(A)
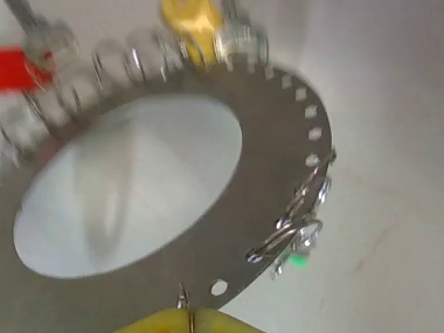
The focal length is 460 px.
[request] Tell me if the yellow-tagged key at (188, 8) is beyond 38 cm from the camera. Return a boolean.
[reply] False
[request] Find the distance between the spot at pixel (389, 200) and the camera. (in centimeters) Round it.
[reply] Roughly 20 cm.
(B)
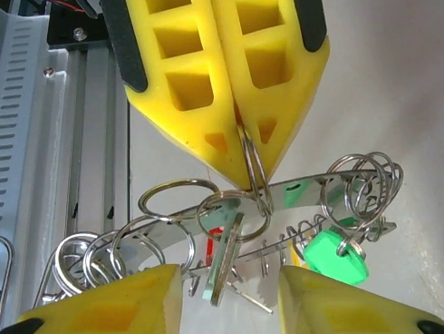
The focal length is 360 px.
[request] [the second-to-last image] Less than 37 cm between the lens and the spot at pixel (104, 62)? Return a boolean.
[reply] True
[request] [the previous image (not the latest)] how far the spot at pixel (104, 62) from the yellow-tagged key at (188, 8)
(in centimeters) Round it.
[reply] I'd say 5 cm.
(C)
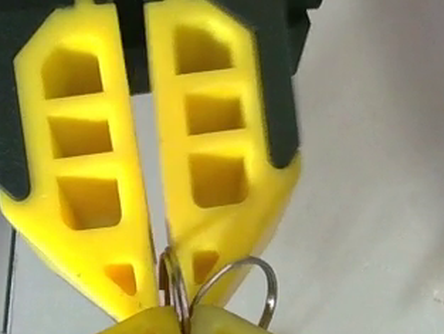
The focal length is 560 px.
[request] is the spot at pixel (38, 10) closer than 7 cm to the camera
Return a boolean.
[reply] False
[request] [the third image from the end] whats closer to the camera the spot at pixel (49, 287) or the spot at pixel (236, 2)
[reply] The nearer one is the spot at pixel (49, 287).
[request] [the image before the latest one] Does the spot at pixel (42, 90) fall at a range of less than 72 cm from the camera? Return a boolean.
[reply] True
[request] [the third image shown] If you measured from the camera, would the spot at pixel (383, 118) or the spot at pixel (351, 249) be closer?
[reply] The spot at pixel (351, 249), by the look of it.
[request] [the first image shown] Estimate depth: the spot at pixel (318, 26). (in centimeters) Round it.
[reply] About 22 cm from the camera.
